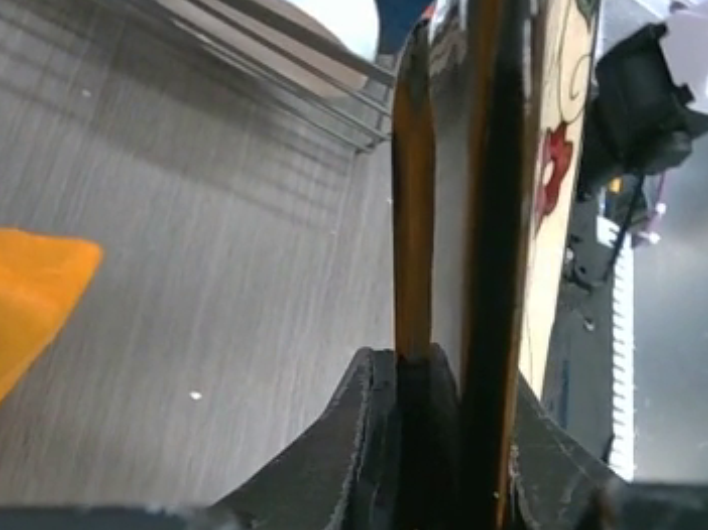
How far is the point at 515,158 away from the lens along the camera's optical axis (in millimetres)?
77

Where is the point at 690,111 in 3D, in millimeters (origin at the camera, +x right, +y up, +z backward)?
(215, 98, -485)

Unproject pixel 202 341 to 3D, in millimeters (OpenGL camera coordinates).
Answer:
(-78, -40, -429)

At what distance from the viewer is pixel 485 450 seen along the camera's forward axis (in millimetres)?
93

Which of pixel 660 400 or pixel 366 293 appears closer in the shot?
pixel 366 293

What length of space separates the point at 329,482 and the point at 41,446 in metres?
0.33

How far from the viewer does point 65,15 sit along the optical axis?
0.45m

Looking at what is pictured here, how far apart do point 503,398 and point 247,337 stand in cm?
36.0

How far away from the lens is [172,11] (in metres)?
0.43

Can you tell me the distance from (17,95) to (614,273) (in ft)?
1.40

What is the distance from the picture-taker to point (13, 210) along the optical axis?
1.327 ft

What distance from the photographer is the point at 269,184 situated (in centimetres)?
48.3

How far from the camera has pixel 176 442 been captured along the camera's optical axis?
40.4cm

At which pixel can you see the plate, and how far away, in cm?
[515,83], 7.5 cm

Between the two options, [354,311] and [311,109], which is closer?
[354,311]

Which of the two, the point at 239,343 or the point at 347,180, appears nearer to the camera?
the point at 239,343

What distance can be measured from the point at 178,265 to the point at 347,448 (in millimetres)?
356

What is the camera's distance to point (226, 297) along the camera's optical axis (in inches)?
17.50
